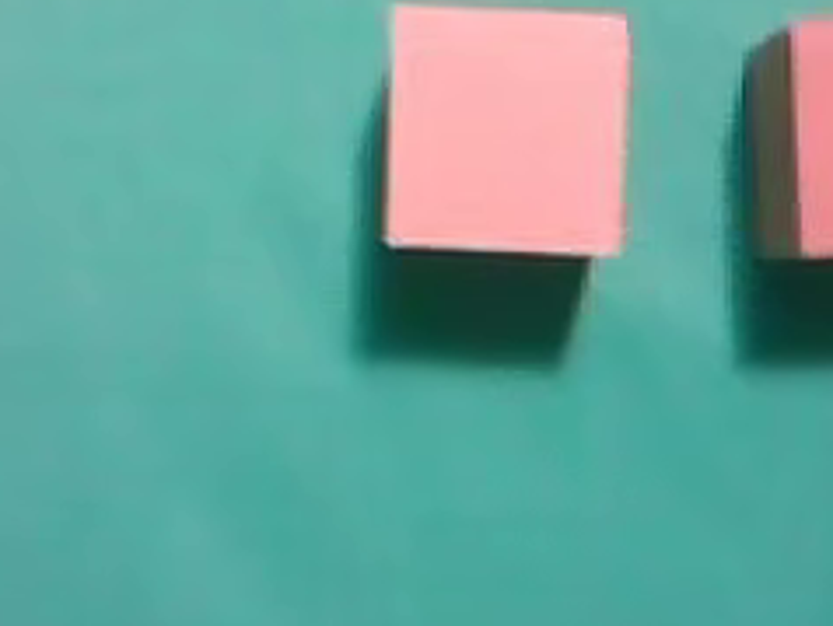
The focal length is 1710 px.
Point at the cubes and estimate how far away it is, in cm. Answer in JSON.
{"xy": [502, 127], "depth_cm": 21.8}
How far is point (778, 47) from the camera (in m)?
0.227
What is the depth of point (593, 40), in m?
0.218
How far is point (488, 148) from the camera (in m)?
0.218
